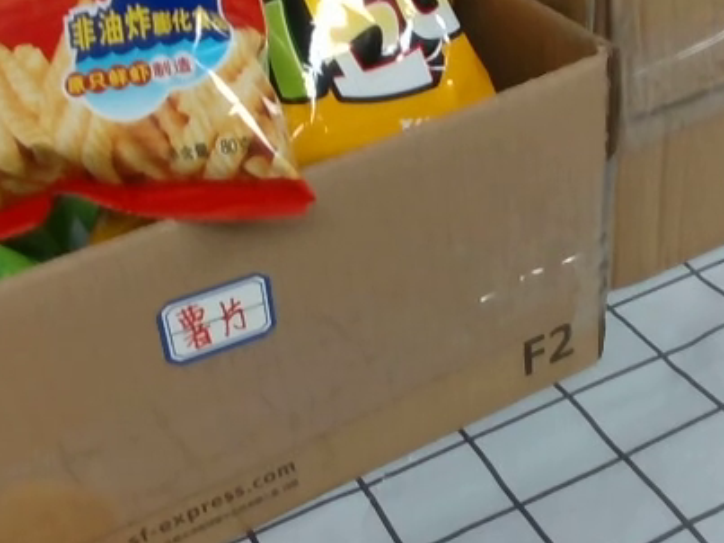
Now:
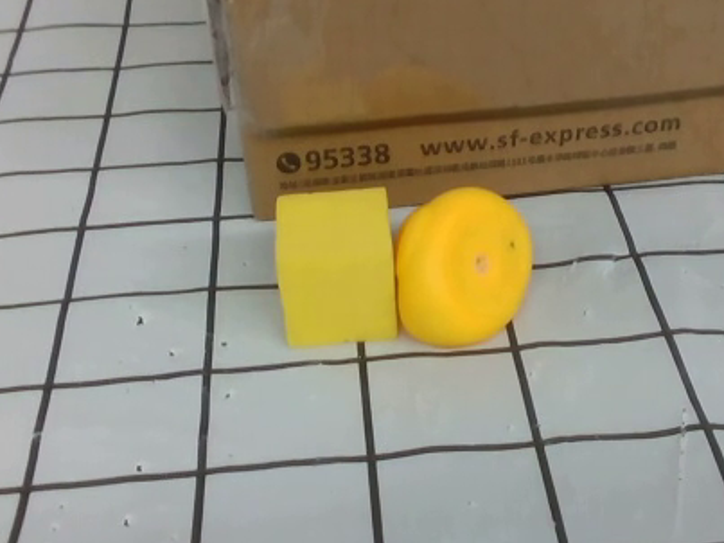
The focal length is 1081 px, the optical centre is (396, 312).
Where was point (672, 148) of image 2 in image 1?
[296, 484]
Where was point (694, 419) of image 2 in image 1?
out of view
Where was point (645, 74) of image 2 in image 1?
[246, 449]
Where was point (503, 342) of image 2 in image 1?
out of view
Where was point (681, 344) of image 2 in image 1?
out of view
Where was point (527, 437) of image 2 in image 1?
out of view
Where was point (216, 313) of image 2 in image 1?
out of view
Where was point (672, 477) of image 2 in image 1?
out of view
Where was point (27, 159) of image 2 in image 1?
out of view
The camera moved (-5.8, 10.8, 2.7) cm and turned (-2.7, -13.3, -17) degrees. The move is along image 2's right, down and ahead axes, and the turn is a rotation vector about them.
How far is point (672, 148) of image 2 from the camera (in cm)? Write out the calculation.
Match in image 1: (296, 484)
Lens distortion: small
Without the rotation = (296, 484) rotated by (2.7, 13.3, 17) degrees = (506, 433)
Parallax in y = 433 - 148 = 285 px
Pixels from centre = 433 - 312 = 121 px
Depth = (focal length * move down - pixels from centre * move ahead) / parallax = (1081 * 10.8 - 121 * 2.7) / 285 = (11674.8 - 326.7) / 285 = 11348.1 / 285 = 39.8 cm
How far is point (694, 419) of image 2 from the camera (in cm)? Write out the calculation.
Match in image 1: out of view, so can't triangulate
Estimated depth ~ 32.5 cm
